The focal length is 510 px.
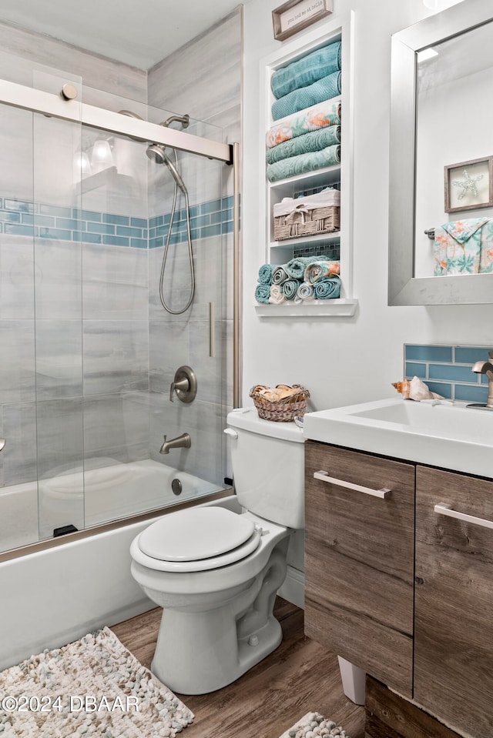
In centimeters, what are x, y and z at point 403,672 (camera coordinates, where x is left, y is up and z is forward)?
(-37, -71, 119)

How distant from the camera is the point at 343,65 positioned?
5.88ft

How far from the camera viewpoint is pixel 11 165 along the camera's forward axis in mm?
1765

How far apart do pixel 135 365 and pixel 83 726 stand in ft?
4.11

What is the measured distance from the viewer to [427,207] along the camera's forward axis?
1539mm

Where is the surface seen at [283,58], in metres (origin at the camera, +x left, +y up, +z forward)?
(-0.15, 1.23, 2.02)

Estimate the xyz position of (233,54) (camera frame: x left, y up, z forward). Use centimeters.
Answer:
(6, 141, 229)

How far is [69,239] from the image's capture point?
1.87 meters

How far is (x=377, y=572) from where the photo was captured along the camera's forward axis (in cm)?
123

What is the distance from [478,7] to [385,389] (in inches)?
44.1

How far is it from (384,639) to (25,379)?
1447 mm

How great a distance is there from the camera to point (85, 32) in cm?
246

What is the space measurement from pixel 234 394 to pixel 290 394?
59 cm

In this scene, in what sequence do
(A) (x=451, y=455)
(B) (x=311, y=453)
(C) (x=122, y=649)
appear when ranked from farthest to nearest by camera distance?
(C) (x=122, y=649)
(B) (x=311, y=453)
(A) (x=451, y=455)

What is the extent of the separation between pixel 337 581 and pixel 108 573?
970mm

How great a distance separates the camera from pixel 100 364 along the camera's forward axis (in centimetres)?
203

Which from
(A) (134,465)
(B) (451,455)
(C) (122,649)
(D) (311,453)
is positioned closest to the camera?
(B) (451,455)

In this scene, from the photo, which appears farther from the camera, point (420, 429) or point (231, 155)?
point (231, 155)

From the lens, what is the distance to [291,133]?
1965 millimetres

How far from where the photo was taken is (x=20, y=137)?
173 cm

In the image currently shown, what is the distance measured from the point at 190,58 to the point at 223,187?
2.57 ft

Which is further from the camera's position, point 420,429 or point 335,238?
point 335,238

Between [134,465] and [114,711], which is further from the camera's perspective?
[134,465]
